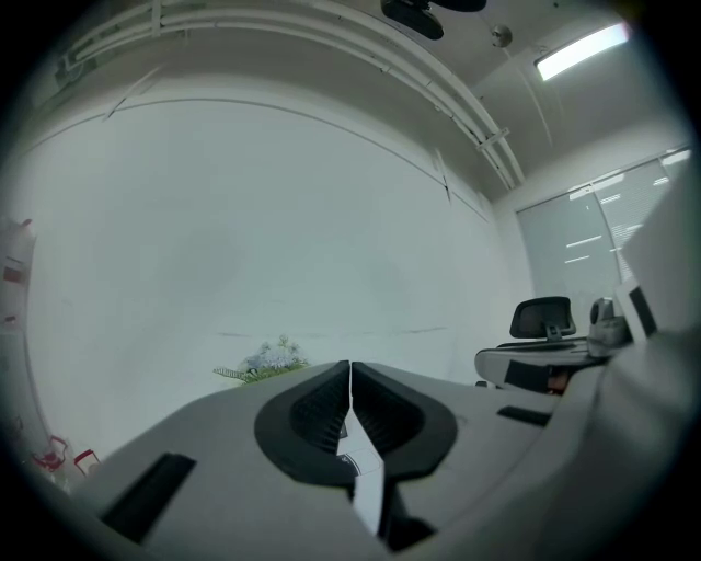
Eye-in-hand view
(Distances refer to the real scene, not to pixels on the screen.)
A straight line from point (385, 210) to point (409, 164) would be 59.0 cm long.
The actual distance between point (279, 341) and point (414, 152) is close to 164.9 cm.
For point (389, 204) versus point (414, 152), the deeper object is point (414, 152).
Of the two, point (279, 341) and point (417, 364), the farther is point (417, 364).
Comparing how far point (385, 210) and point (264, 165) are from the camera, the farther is point (385, 210).
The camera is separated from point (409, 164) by 103.3 cm.
